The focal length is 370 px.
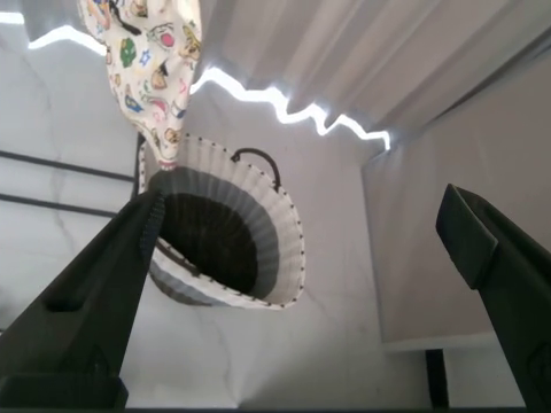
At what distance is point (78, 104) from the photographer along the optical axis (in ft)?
4.293

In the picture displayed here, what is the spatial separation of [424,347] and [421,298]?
0.162 m

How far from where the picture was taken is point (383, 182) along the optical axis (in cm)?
162.2

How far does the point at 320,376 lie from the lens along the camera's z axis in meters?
1.309

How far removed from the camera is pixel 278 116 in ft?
5.325

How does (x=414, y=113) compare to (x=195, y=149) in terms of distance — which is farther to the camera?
(x=414, y=113)

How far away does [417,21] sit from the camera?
118.6cm

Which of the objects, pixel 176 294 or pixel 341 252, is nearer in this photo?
pixel 176 294

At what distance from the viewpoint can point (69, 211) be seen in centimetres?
118.0

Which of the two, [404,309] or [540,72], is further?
[404,309]

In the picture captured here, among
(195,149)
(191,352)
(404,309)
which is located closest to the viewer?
(195,149)

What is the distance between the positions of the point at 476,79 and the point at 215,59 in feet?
3.243

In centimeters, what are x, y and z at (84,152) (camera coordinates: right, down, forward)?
(-64.9, -18.5, 126.2)

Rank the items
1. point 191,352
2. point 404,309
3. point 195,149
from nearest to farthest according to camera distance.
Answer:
1. point 195,149
2. point 191,352
3. point 404,309

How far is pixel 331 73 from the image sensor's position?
1436mm

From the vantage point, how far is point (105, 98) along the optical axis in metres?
1.352

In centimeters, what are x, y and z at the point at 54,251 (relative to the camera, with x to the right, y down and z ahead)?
(-67.1, 13.8, 112.6)

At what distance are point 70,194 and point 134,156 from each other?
245 mm

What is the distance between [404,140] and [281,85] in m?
0.565

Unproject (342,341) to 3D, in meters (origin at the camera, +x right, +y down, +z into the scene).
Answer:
(0.249, 0.500, 1.385)

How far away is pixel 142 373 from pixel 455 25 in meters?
1.457

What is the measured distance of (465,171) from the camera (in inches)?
50.67

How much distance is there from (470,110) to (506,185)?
33.3 centimetres
